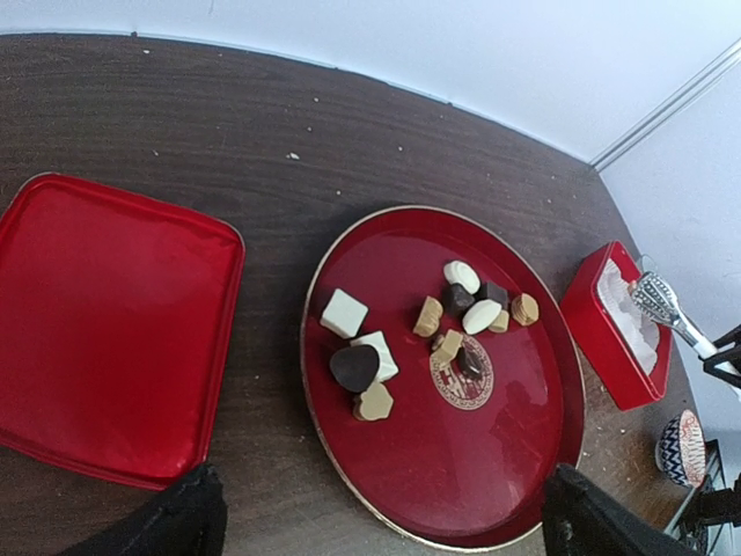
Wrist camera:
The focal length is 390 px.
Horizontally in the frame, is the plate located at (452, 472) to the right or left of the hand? right
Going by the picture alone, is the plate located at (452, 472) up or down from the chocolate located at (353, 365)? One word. down
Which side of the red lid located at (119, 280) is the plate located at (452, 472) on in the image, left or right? right
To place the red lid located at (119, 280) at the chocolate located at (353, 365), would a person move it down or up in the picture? down
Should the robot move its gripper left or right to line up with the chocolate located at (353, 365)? left
